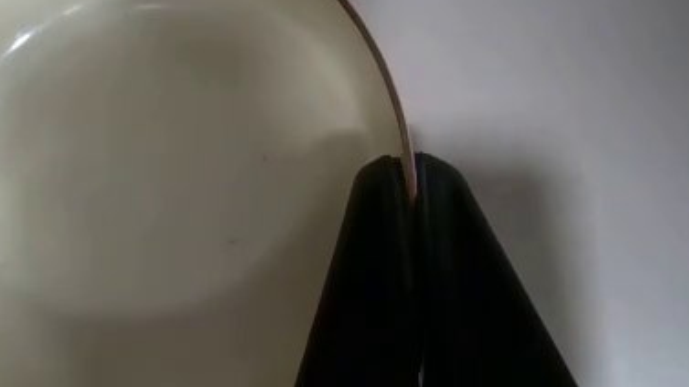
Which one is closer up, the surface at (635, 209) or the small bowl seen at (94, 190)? the surface at (635, 209)
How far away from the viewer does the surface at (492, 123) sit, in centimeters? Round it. 16 centimeters
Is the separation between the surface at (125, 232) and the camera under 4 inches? no
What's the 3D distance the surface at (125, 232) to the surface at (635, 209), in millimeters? 135 millimeters
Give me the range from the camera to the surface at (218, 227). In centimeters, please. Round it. 17 centimeters
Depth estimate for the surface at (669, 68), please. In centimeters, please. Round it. 15 centimeters
